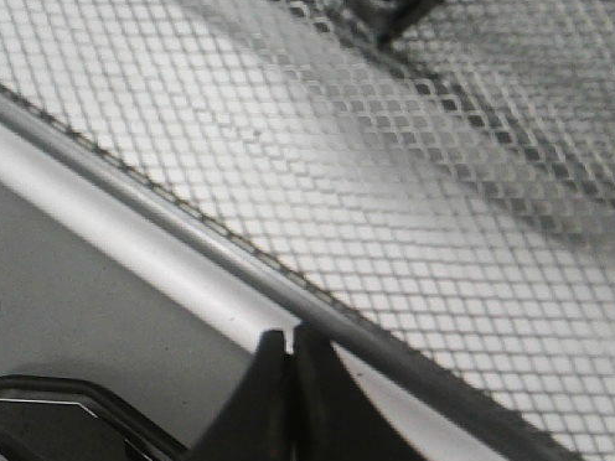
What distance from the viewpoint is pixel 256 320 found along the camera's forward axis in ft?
0.710

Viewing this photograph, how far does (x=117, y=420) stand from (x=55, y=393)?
98 millimetres

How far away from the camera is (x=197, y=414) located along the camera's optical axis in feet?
3.105

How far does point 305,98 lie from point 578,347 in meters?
0.128

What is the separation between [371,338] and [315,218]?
0.048 meters

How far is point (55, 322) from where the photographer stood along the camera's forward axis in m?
0.967

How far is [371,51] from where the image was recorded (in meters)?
0.226

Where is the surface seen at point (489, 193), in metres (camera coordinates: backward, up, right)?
(-0.220, 0.013, 0.064)

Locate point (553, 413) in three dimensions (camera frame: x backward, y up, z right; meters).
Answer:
(-0.205, -0.059, 0.079)

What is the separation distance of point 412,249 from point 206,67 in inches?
4.02

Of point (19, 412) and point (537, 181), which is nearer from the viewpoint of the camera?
point (537, 181)

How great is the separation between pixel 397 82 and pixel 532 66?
0.048m

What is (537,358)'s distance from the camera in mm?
211

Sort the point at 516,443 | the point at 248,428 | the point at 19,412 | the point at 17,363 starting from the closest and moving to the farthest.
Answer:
1. the point at 248,428
2. the point at 516,443
3. the point at 19,412
4. the point at 17,363

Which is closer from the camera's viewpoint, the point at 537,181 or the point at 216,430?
the point at 216,430

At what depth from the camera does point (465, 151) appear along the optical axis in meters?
0.221

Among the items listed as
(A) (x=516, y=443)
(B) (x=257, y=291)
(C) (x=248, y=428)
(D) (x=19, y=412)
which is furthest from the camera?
(D) (x=19, y=412)

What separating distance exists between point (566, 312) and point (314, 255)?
0.088 meters

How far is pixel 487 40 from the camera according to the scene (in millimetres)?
224

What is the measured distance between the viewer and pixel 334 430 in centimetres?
7.8

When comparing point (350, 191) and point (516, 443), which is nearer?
point (516, 443)

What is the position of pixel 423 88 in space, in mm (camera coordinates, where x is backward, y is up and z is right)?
(-224, 52, 42)

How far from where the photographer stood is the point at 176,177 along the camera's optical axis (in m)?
0.220
